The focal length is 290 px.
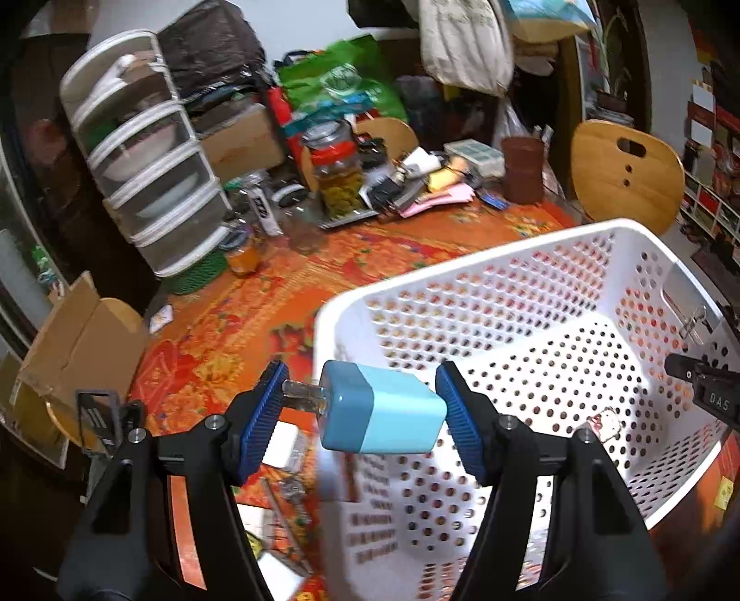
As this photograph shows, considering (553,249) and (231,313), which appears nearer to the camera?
(553,249)

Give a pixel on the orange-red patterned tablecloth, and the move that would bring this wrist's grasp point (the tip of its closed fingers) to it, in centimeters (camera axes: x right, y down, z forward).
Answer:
[222,342], offset (-21.7, 4.6, 27.3)

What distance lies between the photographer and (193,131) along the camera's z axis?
0.450 metres

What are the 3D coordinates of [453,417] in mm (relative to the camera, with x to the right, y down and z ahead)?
(32, 45, 90)

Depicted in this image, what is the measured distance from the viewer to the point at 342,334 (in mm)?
198

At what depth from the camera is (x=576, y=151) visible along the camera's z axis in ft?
2.007

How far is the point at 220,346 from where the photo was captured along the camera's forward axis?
398 millimetres

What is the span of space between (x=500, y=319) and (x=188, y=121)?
647mm

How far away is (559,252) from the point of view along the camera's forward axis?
0.198 m

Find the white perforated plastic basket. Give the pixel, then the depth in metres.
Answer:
(462, 272), 0.205 metres

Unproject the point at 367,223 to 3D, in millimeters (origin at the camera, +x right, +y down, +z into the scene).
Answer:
(11, -129, 533)

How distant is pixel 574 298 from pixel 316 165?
0.465 metres

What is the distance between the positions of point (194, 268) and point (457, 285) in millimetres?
530

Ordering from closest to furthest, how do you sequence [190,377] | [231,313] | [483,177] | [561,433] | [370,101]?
[561,433] < [190,377] < [231,313] < [483,177] < [370,101]

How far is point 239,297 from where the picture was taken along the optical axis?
0.479 meters

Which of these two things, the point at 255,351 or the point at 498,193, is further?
the point at 498,193

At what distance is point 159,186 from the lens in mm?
426

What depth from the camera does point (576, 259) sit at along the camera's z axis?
0.203 meters

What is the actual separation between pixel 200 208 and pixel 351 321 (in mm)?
466
